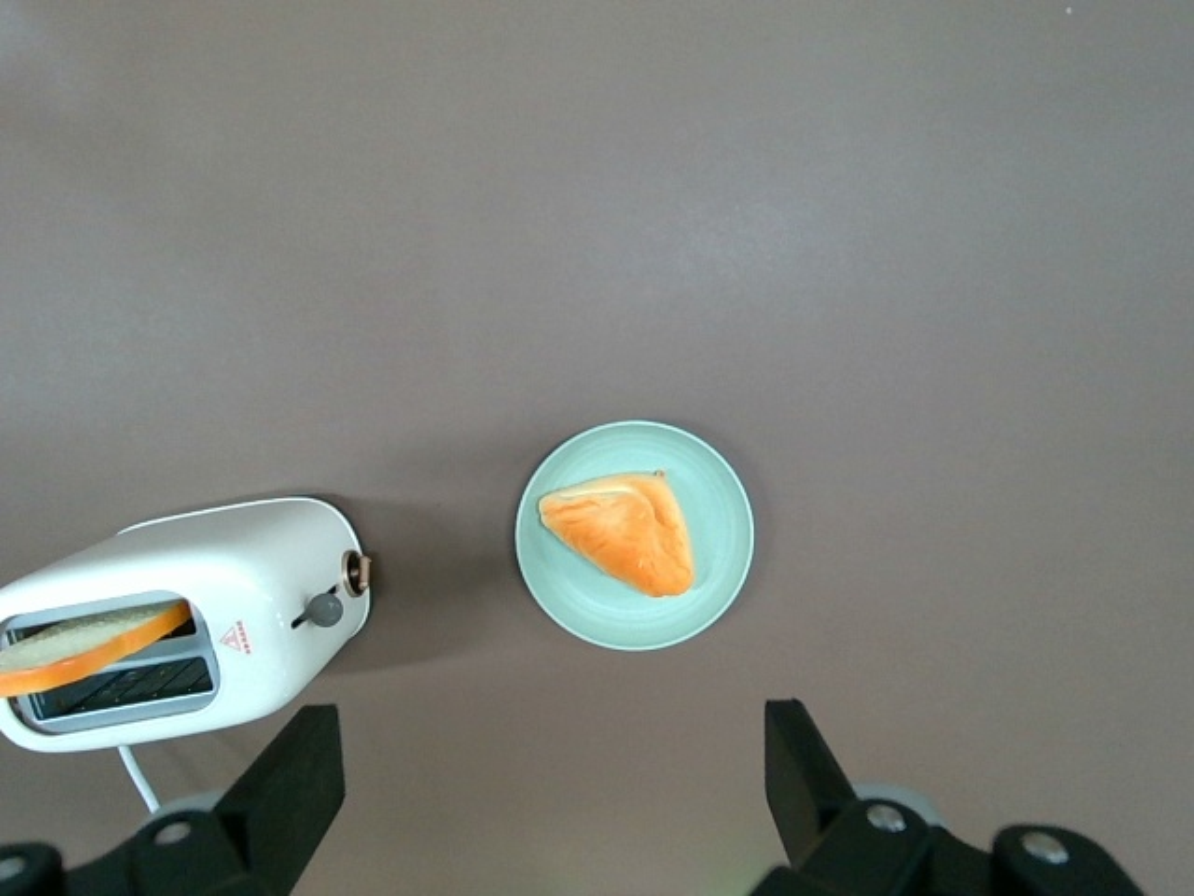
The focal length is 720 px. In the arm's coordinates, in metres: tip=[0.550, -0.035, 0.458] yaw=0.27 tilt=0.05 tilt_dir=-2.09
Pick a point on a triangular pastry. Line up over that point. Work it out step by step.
Triangular pastry: at (620, 529)
Where the gripper would land: (614, 425)
Offset right in the image ~ 0.004 m
Offset up in the image ~ -0.079 m
Image right, in the arm's axes = (cos(yaw), sin(yaw)) = (cos(0.27), sin(0.27)) = (0.964, 0.267)
Image up, in the arm's axes = (-sin(yaw), cos(yaw)) = (-0.267, 0.964)
Move = offset right * image right + offset up * image up = 0.004 * (0.964, 0.267) + (-0.079) * (-0.267, 0.964) = (0.025, -0.075) m
Goal = tip + move = (0.550, -0.035) + (0.025, -0.075) = (0.575, -0.110) m
Length of the move = sqrt(0.025**2 + (-0.075)**2) = 0.079 m
Lined up already (within 0.02 m)? 0.079 >= 0.02, so no
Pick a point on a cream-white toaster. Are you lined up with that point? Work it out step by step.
Cream-white toaster: at (267, 587)
Where the gripper would land: (614, 425)
Offset right in the image ~ -0.232 m
Offset up in the image ~ -0.087 m
Image right, in the arm's axes = (cos(yaw), sin(yaw)) = (cos(0.27), sin(0.27)) = (0.964, 0.267)
Image up, in the arm's axes = (-sin(yaw), cos(yaw)) = (-0.267, 0.964)
Move = offset right * image right + offset up * image up = -0.232 * (0.964, 0.267) + (-0.087) * (-0.267, 0.964) = (-0.200, -0.146) m
Goal = tip + move = (0.550, -0.035) + (-0.200, -0.146) = (0.350, -0.181) m
Length of the move = sqrt((-0.200)**2 + (-0.146)**2) = 0.248 m
Lined up (within 0.02 m)? 0.248 >= 0.02, so no
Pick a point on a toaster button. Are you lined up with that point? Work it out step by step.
Toaster button: at (323, 609)
Where the gripper would land: (614, 425)
Offset right in the image ~ -0.203 m
Offset up in the image ~ -0.111 m
Image right, in the arm's axes = (cos(yaw), sin(yaw)) = (cos(0.27), sin(0.27)) = (0.964, 0.267)
Image up, in the arm's axes = (-sin(yaw), cos(yaw)) = (-0.267, 0.964)
Move = offset right * image right + offset up * image up = -0.203 * (0.964, 0.267) + (-0.111) * (-0.267, 0.964) = (-0.166, -0.161) m
Goal = tip + move = (0.550, -0.035) + (-0.166, -0.161) = (0.384, -0.196) m
Length of the move = sqrt((-0.166)**2 + (-0.161)**2) = 0.231 m
Lined up (within 0.02 m)? 0.231 >= 0.02, so no
